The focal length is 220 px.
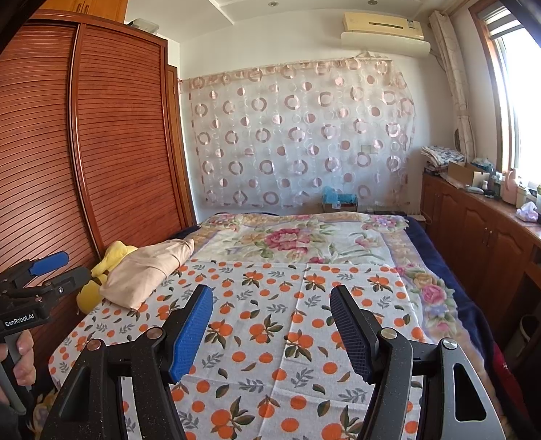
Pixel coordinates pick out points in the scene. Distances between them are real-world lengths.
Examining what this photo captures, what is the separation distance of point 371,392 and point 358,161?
79.31 inches

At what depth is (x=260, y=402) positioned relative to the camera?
8.21 inches

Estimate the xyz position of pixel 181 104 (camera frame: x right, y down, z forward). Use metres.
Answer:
(-0.952, -1.251, 2.081)

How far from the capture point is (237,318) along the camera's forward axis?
14.27 inches

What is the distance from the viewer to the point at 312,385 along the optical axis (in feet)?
0.745

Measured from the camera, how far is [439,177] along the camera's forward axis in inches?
60.29

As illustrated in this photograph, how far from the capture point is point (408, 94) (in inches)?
61.87

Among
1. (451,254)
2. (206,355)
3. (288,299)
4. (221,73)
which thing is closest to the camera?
(206,355)

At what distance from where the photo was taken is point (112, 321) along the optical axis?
343 millimetres

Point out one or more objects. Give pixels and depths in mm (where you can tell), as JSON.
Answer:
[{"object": "beige garment", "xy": [146, 271], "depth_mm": 446}, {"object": "yellow plush toy", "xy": [101, 271], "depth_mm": 639}, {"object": "wooden slatted wardrobe", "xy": [91, 147], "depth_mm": 723}, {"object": "low wooden cabinet", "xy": [483, 231]}, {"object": "floral blanket", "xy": [291, 238], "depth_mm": 1195}]

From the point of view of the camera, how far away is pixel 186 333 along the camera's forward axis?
3.18 inches

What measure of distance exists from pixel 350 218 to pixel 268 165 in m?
1.043

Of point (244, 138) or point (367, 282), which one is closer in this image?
point (367, 282)

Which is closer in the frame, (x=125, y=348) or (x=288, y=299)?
(x=125, y=348)

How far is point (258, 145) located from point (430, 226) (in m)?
1.774

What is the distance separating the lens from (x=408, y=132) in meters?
1.696

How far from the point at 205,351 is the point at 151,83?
140.1 centimetres

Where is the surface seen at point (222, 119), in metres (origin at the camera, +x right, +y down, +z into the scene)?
(-0.477, -1.001, 2.066)
